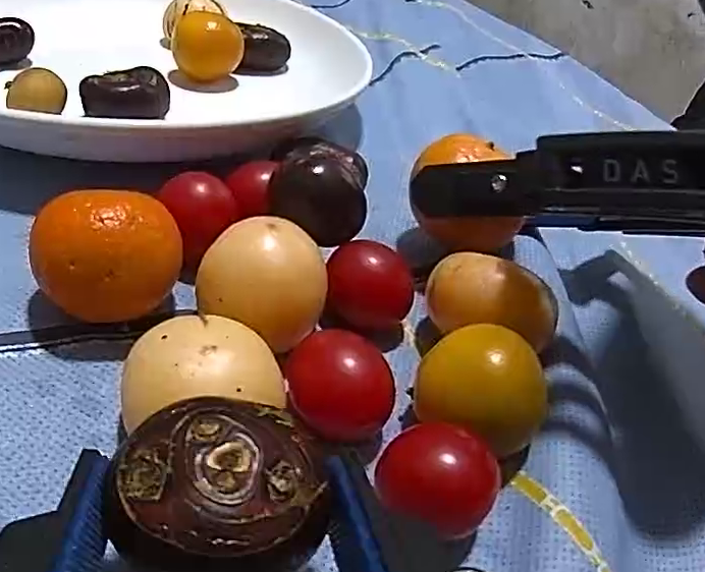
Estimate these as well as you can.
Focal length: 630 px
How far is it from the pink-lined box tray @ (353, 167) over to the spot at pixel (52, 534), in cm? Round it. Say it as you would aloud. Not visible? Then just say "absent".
absent
Where in the image can you see a yellow tomato? Not visible? Then just say "absent".
(208, 46)
